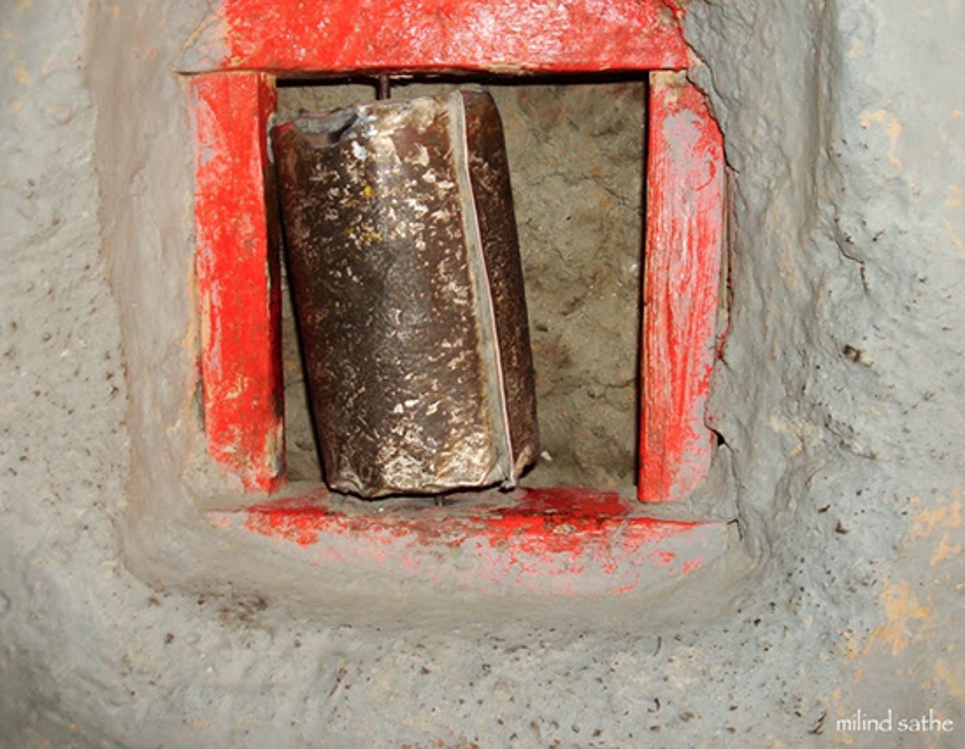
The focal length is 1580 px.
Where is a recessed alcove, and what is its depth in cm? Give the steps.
Position in the image: (557, 263)
Edge pixels: (532, 78), (560, 485)
Size in the image = √((560 − 532)² + (485 − 78)²) = 408 px
Real size ≈ 25.5 cm
Depth = focal length × real size / size in the image = 1580 × 25.5 / 408 = 98.8 cm
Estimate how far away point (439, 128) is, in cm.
80.2
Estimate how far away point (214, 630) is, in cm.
81.6
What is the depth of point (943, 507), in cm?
77.2
